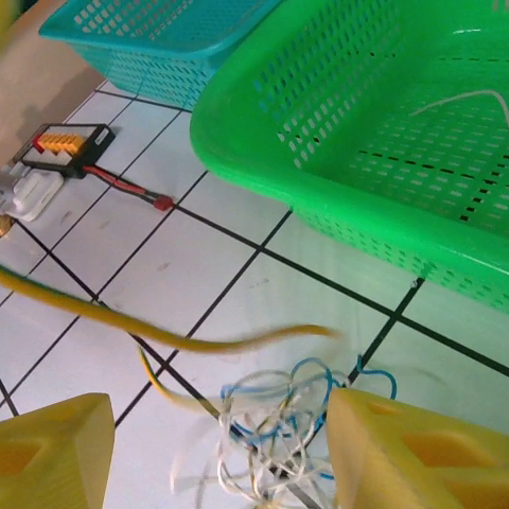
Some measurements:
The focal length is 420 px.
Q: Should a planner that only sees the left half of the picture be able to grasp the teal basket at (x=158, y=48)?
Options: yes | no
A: yes
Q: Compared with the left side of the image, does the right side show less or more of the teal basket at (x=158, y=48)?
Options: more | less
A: less
